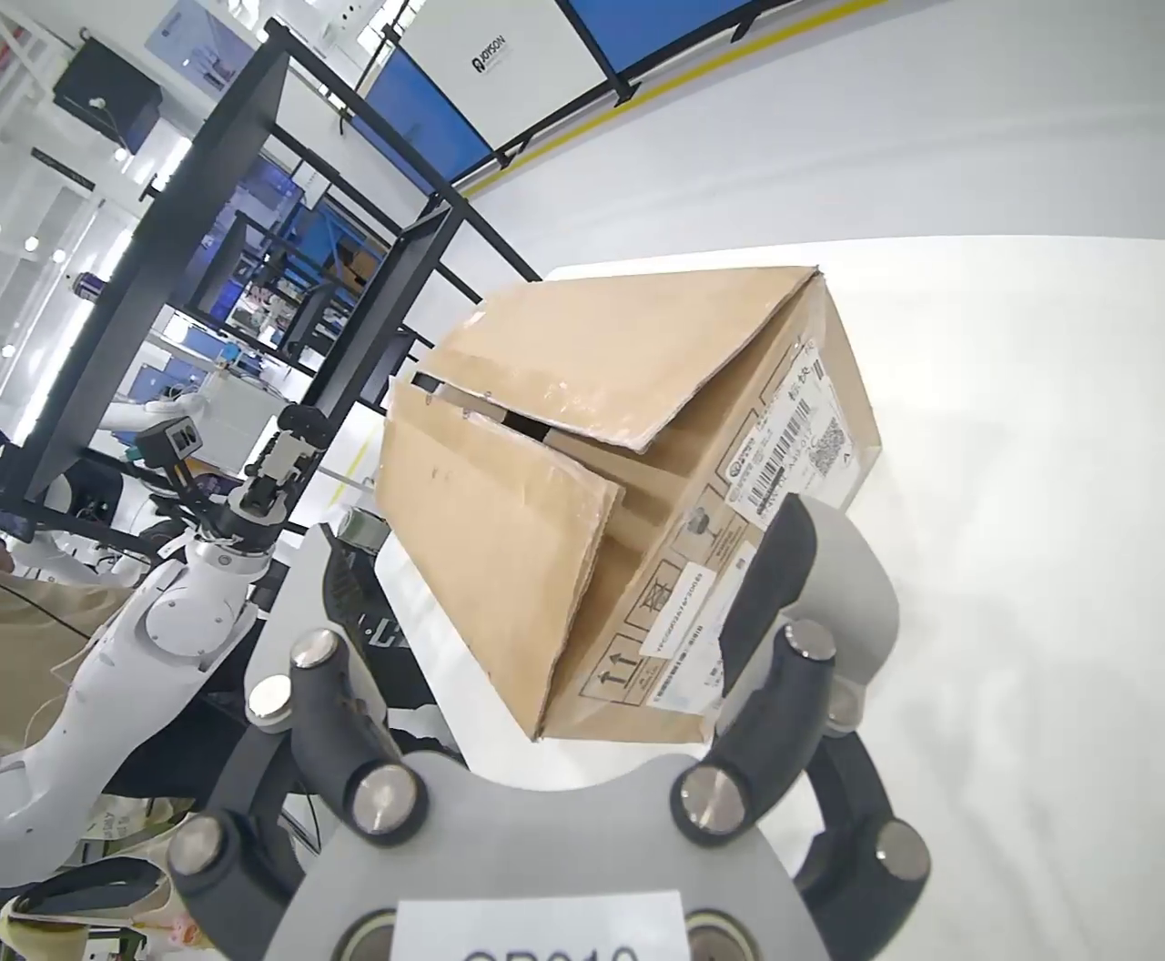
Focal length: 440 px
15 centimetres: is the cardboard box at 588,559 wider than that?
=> Yes.
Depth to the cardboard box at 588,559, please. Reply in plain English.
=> Seen from the camera, the cardboard box at 588,559 lies at a depth of 17.8 centimetres.
